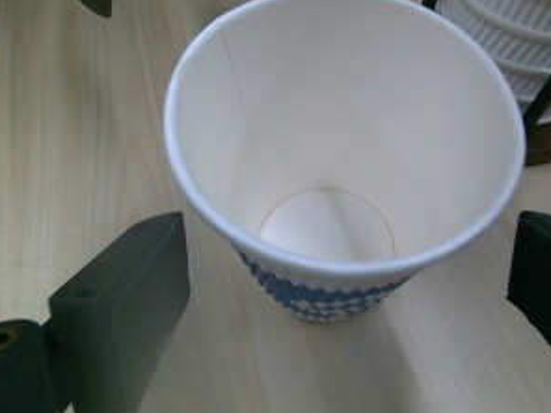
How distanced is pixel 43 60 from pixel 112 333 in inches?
8.59

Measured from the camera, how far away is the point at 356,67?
0.123 meters

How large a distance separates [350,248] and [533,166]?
0.321ft

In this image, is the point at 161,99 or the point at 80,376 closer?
the point at 80,376

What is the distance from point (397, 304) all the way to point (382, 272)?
9.6 cm

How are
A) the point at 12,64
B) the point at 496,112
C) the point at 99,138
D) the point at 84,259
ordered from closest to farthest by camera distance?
the point at 496,112 → the point at 84,259 → the point at 99,138 → the point at 12,64

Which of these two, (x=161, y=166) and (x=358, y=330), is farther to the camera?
(x=161, y=166)

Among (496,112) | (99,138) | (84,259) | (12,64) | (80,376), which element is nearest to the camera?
(80,376)

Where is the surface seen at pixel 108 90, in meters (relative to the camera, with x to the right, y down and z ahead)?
(-0.085, -0.060, 0.217)

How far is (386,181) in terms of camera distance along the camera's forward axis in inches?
5.86

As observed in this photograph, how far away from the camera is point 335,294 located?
0.320 ft

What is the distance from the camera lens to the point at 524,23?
0.444 feet

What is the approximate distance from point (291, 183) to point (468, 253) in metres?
0.079

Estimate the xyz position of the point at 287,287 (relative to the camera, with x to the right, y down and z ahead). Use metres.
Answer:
(0.003, 0.021, 0.103)

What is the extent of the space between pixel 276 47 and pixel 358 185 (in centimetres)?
6.8

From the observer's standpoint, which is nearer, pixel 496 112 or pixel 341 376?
pixel 496 112

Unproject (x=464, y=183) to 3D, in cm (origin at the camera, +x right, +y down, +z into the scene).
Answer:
(4.4, -0.5, 9.0)

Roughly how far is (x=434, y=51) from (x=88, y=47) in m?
0.199

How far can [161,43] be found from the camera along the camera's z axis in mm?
232

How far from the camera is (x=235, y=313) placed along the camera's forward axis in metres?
0.157

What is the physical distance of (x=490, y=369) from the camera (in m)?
0.140

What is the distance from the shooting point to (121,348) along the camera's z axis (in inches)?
2.66

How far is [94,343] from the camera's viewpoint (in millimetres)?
65
